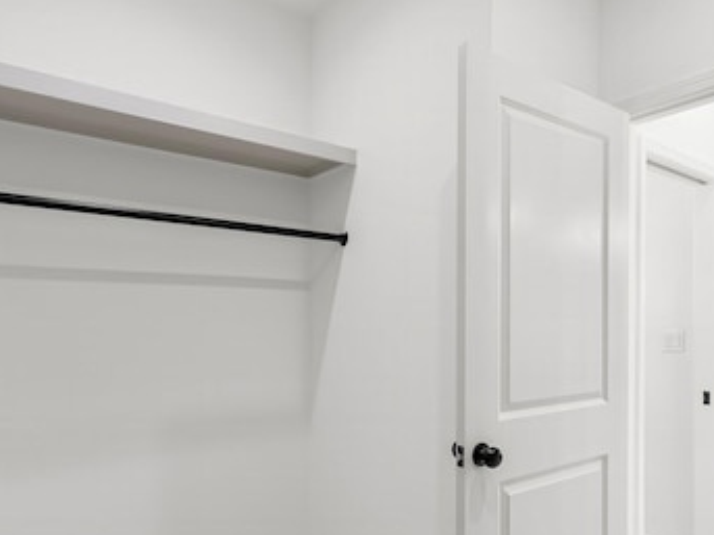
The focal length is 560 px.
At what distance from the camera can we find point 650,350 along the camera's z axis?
3.15 metres

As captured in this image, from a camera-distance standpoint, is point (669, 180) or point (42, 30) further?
point (669, 180)

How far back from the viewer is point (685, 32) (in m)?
1.90

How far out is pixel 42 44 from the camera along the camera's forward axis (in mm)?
2299

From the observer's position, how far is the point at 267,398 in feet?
8.58

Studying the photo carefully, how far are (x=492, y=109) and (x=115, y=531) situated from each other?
2.10 m

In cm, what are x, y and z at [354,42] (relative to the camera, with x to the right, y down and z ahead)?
(1, -97, 256)

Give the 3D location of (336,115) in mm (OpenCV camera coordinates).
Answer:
(-78, -682, 2659)

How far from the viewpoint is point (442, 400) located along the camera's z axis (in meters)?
1.92

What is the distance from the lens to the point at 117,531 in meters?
2.22

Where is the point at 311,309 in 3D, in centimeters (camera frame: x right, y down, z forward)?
(-21, 22, 276)

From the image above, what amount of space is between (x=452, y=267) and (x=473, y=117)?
558 millimetres

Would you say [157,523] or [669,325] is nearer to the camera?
[157,523]

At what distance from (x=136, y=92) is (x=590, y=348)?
80.7 inches

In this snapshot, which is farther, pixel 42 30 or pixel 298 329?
pixel 298 329

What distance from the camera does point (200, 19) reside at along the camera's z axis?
2.63 meters

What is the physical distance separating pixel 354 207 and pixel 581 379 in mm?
1218

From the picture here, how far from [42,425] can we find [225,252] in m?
0.97

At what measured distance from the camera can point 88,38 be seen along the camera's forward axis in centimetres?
239

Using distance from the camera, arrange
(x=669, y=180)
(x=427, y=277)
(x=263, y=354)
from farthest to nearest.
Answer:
(x=669, y=180) > (x=263, y=354) > (x=427, y=277)

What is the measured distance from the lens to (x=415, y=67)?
218 cm

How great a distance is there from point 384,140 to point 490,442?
4.33ft

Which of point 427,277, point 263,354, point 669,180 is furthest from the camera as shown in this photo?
point 669,180
